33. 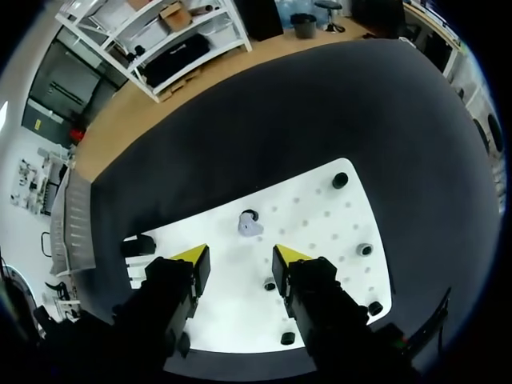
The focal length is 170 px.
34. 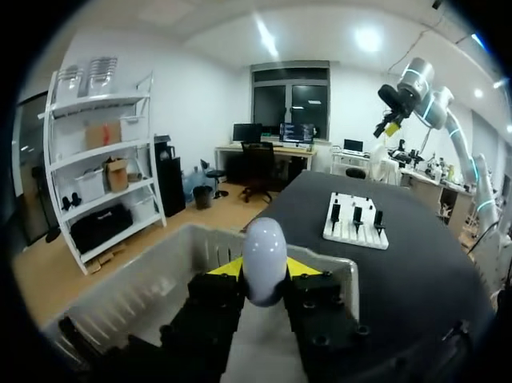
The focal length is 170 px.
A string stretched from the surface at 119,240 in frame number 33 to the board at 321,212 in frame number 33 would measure 29 centimeters.
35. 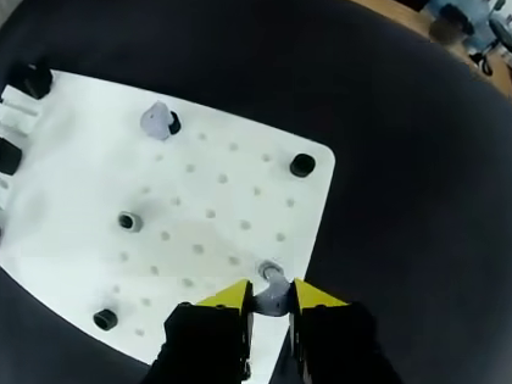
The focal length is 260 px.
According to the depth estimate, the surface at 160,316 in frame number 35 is 13 centimeters from the camera.
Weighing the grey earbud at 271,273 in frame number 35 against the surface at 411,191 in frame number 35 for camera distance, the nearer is the grey earbud at 271,273 in frame number 35.
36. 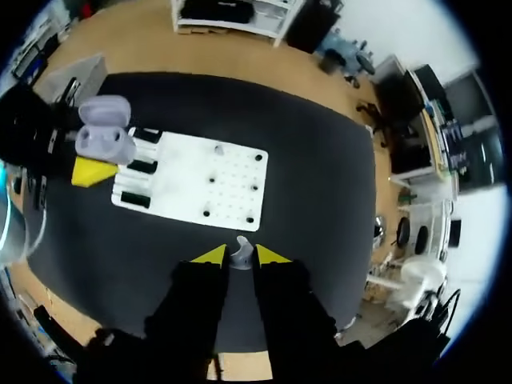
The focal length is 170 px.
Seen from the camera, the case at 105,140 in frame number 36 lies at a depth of 8 centimeters.
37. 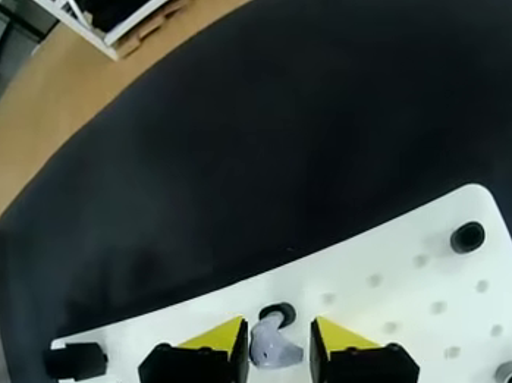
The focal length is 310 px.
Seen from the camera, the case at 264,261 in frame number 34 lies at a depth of 8 centimeters.
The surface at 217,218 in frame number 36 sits 30 centimeters from the camera.
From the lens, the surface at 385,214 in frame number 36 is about 145 centimeters away.
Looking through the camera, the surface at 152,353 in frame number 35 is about 12 centimeters away.
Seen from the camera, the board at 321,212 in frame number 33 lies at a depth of 13 centimeters.
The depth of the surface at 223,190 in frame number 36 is 31 centimeters.
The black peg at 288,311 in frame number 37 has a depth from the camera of 12 centimeters.
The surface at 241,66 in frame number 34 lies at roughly 282 centimeters from the camera.
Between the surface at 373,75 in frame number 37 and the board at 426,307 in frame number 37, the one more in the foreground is the board at 426,307 in frame number 37.
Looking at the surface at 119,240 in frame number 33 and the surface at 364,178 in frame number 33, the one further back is the surface at 119,240 in frame number 33.
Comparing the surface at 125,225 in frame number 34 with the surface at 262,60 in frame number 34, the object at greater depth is the surface at 262,60 in frame number 34.
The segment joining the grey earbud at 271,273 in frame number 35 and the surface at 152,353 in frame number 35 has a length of 9 centimeters.
